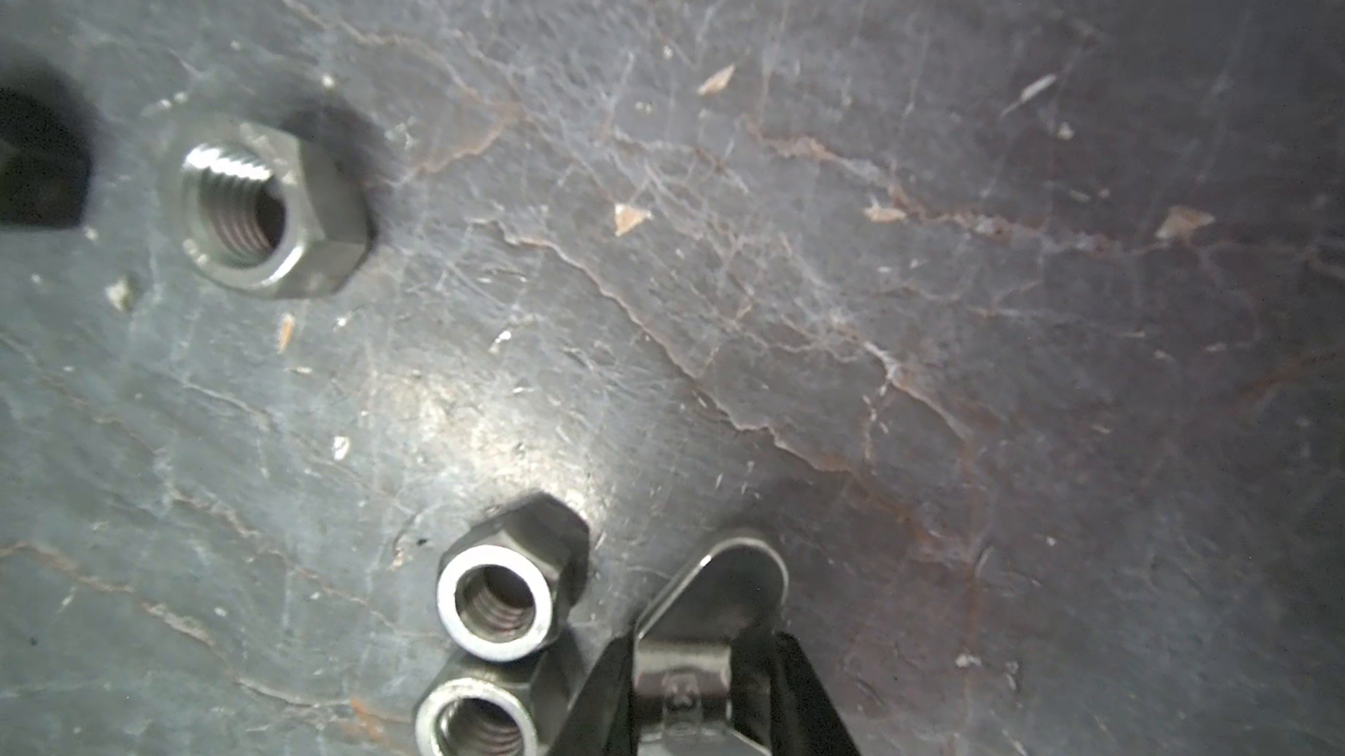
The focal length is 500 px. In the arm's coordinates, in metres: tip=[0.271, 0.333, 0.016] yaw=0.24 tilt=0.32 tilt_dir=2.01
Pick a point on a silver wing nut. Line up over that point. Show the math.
Silver wing nut: pixel (681, 687)
Where the gripper would land: (698, 674)
Offset right in the picture ~ -0.002 m
Offset up in the picture ~ 0.007 m, after correcting for the viewing angle (in raw pixels, the point is below the landing spot)
Picture right, in the arm's axes = (cos(yaw), sin(yaw)) = (cos(0.24), sin(0.24)) = (0.971, 0.238)
Picture up, in the arm's axes = (-sin(yaw), cos(yaw)) = (-0.238, 0.971)
Move = offset right * picture right + offset up * picture up = -0.002 * (0.971, 0.238) + 0.007 * (-0.238, 0.971) = (-0.004, 0.006) m
Goal = tip + move = (0.271, 0.333) + (-0.004, 0.006) = (0.267, 0.339) m
Distance to move = sqrt((-0.004)**2 + 0.006**2) = 0.007 m
Lined up before moving (within 0.02 m)? 0.007 < 0.02, so yes
